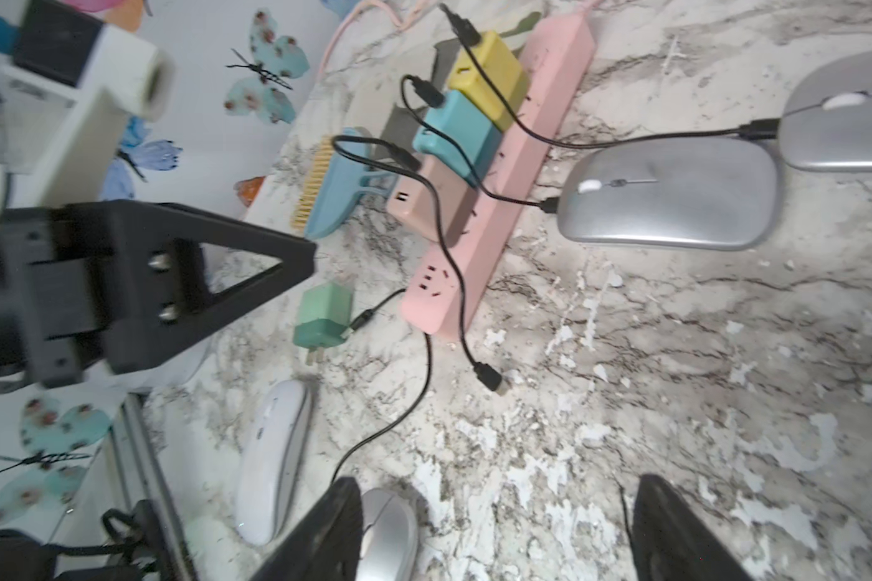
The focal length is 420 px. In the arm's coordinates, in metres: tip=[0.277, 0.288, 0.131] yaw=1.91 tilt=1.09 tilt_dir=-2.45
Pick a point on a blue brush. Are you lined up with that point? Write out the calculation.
Blue brush: pixel (337, 184)
Going straight down, the gripper lands at: (643, 512)
Offset right in the image ~ -0.262 m
Offset up in the image ~ 0.282 m
Image right, in the arm's axes = (cos(yaw), sin(yaw)) = (cos(1.91), sin(1.91)) = (-0.333, 0.943)
Image up, in the arm's axes = (-sin(yaw), cos(yaw)) = (-0.943, -0.333)
Move = offset right * image right + offset up * image up = -0.262 * (-0.333, 0.943) + 0.282 * (-0.943, -0.333) = (-0.179, -0.341) m
Goal = tip + move = (0.277, 0.288) + (-0.179, -0.341) = (0.098, -0.053) m
Distance to move = sqrt((-0.179)**2 + (-0.341)**2) = 0.385 m
Lined up (within 0.02 m)? 0.385 >= 0.02, so no
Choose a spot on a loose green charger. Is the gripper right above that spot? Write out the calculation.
Loose green charger: pixel (324, 315)
Going straight down, the gripper lands at: (643, 512)
Offset right in the image ~ -0.222 m
Offset up in the image ~ 0.130 m
Image right, in the arm's axes = (cos(yaw), sin(yaw)) = (cos(1.91), sin(1.91)) = (-0.333, 0.943)
Image up, in the arm's axes = (-sin(yaw), cos(yaw)) = (-0.943, -0.333)
Move = offset right * image right + offset up * image up = -0.222 * (-0.333, 0.943) + 0.130 * (-0.943, -0.333) = (-0.049, -0.253) m
Goal = tip + move = (0.277, 0.288) + (-0.049, -0.253) = (0.228, 0.035) m
Distance to move = sqrt((-0.049)**2 + (-0.253)**2) = 0.258 m
Lined up (within 0.02 m)? 0.258 >= 0.02, so no
